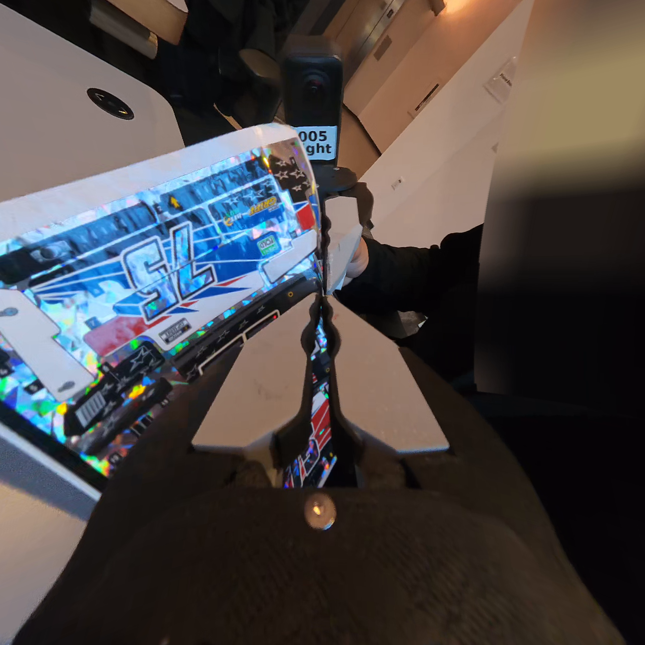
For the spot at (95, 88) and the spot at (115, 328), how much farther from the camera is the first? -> 15.4 cm
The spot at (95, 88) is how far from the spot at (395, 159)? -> 289.0 cm
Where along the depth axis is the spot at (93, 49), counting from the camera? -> 60.1 cm
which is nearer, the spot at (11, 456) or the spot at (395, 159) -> The spot at (11, 456)
